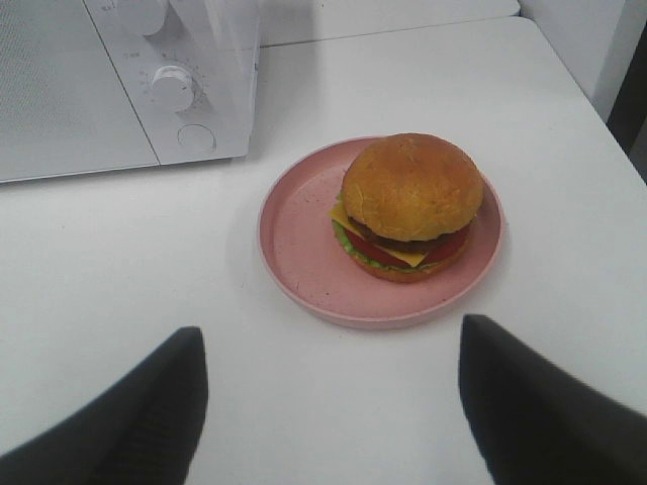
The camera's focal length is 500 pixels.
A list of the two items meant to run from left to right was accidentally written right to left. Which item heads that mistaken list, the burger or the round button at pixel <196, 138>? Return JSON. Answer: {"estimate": "the burger"}
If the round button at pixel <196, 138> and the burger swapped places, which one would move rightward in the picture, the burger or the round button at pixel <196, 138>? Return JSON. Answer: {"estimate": "the round button"}
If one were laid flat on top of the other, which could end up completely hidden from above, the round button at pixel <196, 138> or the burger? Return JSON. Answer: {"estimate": "the round button"}
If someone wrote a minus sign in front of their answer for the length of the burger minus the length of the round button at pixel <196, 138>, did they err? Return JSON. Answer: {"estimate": "yes"}
